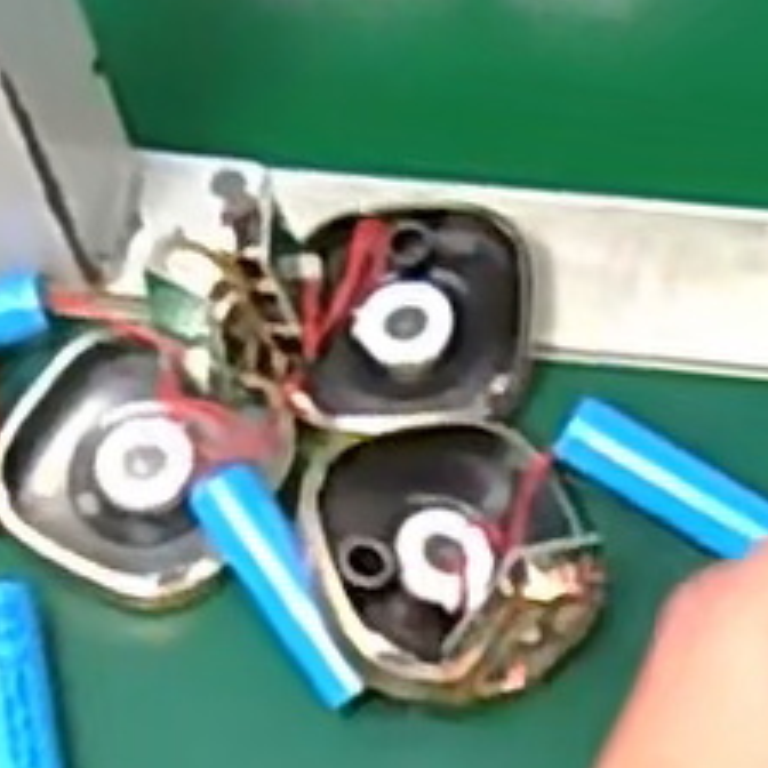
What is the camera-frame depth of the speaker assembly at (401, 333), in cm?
43.6
